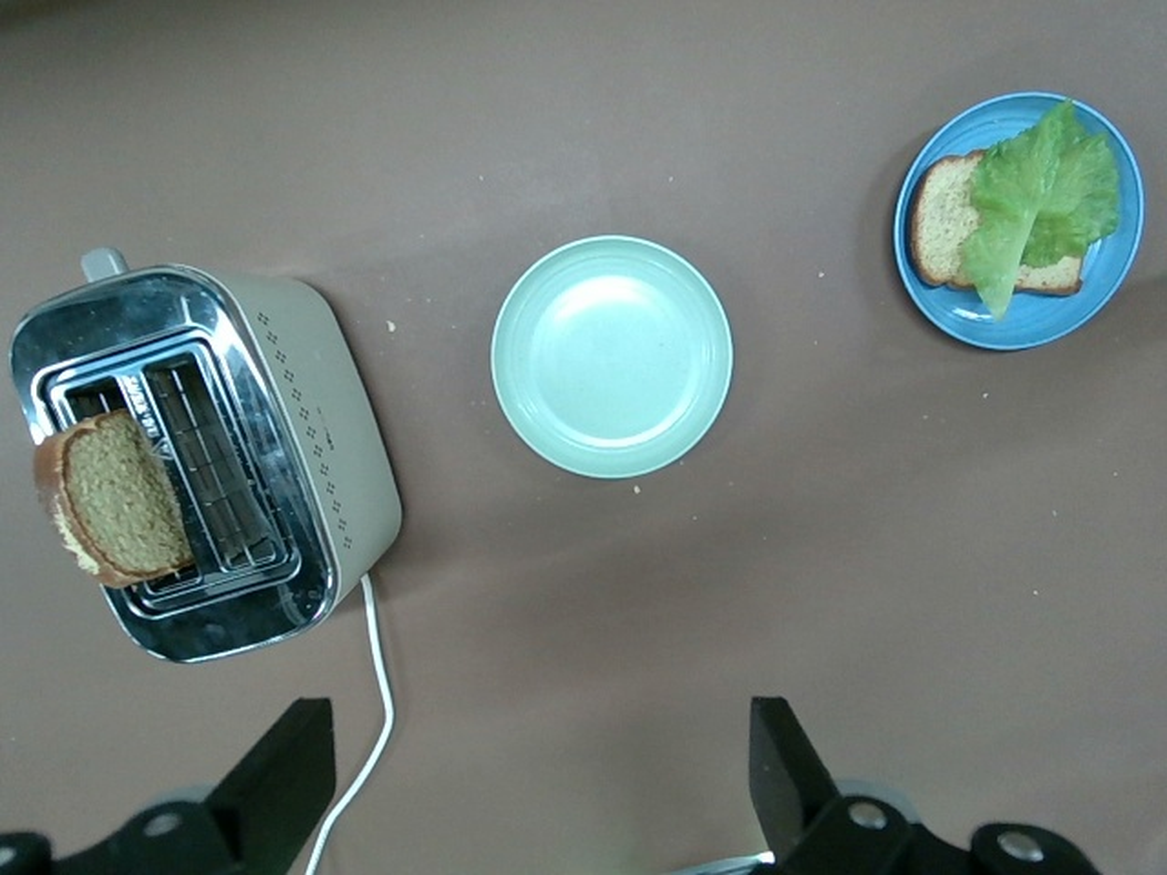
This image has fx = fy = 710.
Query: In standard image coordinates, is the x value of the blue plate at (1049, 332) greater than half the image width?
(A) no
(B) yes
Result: (B) yes
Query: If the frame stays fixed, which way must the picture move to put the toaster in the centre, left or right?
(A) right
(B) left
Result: (A) right
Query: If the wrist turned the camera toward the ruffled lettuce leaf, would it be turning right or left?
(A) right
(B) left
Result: (A) right
